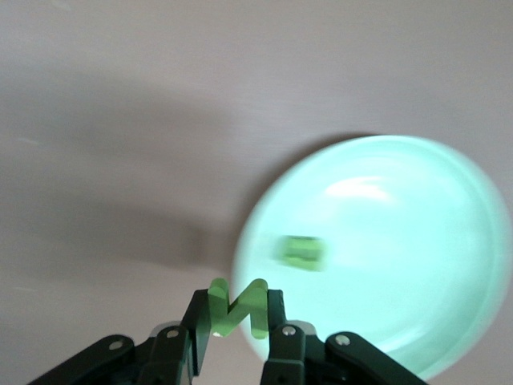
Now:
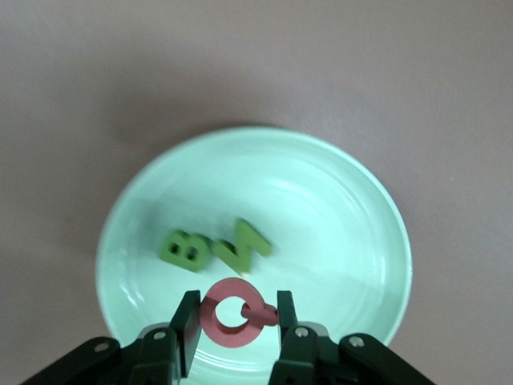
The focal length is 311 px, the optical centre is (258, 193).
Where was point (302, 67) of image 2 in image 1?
[390, 81]
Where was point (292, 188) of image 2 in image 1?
[391, 185]
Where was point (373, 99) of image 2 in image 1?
[449, 100]
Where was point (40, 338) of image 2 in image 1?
hidden
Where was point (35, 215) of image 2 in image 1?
[166, 241]
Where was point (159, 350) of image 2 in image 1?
on the gripper
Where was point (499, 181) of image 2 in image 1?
out of view
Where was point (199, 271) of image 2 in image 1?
[316, 270]
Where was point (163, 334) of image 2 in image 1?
on the gripper
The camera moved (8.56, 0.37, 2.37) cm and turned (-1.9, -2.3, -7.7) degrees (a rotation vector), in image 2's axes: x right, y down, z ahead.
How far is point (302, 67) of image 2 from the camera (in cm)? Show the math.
Same point in image 1: (390, 81)
Lens distortion: small
With the camera's turn undone = (390, 81) rotated by (1.9, 2.3, 7.7) degrees = (422, 87)
Shift in x = 422 - 302 = 120 px
Pixels from centre = 422 - 258 = 164 px
Depth = (focal length * move right - pixels from centre * move ahead) / shift = (311 * 8.56 - 164 * 2.37) / 120 = (2662.16 - 388.68) / 120 = 2273.48 / 120 = 18.9 cm
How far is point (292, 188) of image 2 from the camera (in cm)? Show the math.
Same point in image 1: (391, 185)
Lens distortion: small
With the camera's turn undone = (391, 185) rotated by (1.9, 2.3, 7.7) degrees = (407, 194)
Shift in x = 407 - 292 = 115 px
Pixels from centre = 407 - 258 = 149 px
Depth = (focal length * move right - pixels from centre * move ahead) / shift = (311 * 8.56 - 149 * 2.37) / 115 = (2662.16 - 353.13) / 115 = 2309.03 / 115 = 20.1 cm
